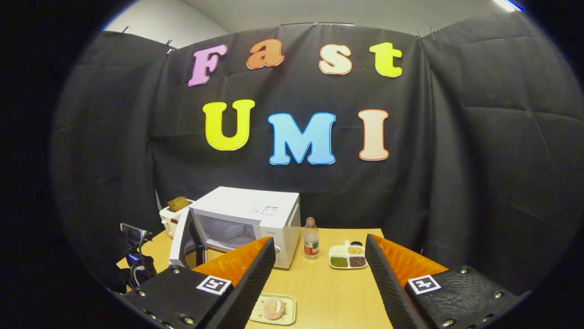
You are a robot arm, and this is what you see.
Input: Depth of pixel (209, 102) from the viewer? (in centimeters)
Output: Close to 94.9 centimeters.
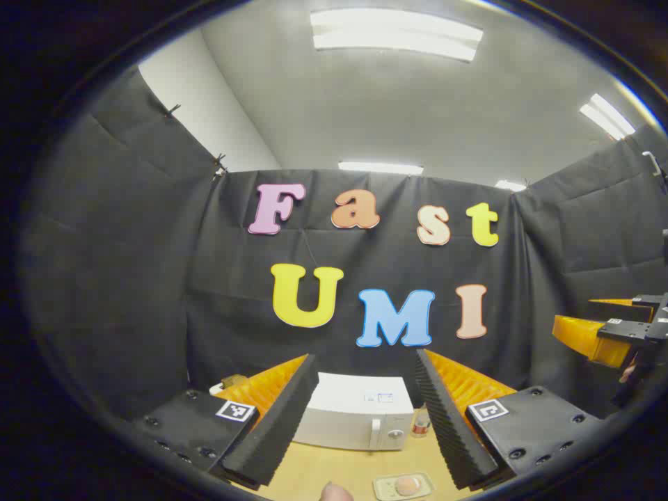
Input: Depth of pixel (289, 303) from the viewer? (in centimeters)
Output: Close to 104.8 centimeters.
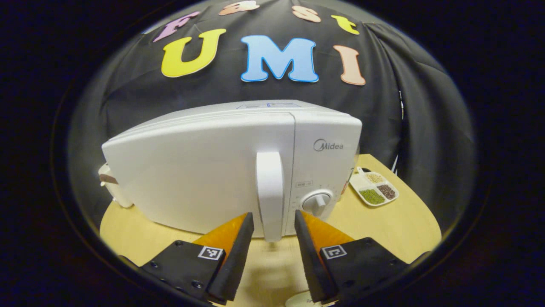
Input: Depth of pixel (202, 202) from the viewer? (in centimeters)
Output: Close to 15.6 centimeters.
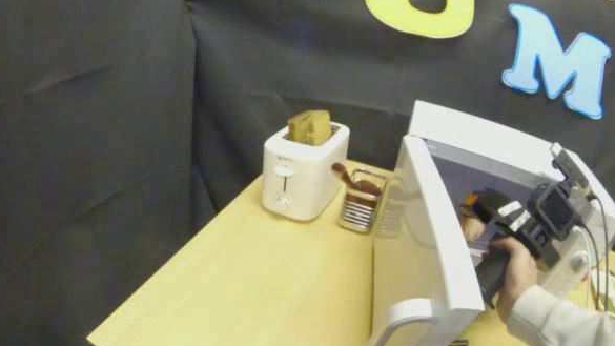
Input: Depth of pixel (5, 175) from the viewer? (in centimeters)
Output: Close to 47.5 centimeters.
